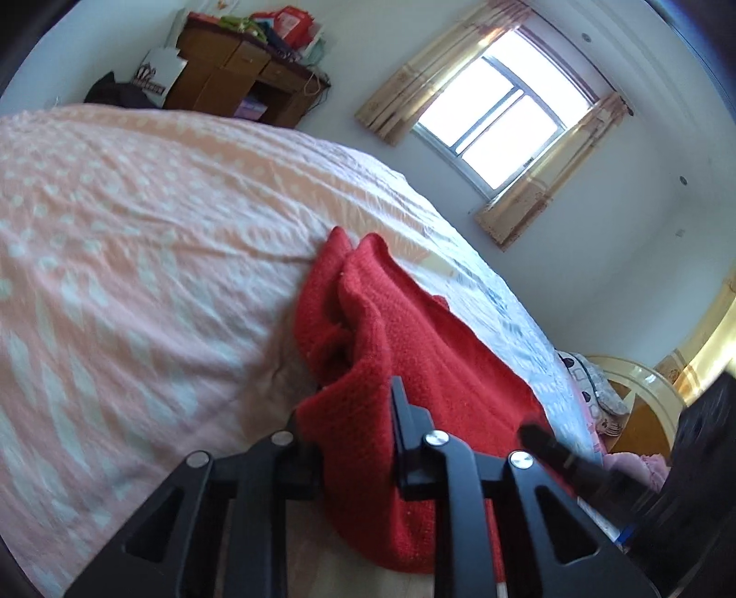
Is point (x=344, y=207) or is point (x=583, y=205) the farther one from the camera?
Point (x=583, y=205)
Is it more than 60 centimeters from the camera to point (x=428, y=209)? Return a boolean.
True
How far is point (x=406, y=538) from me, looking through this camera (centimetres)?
9.3 centimeters
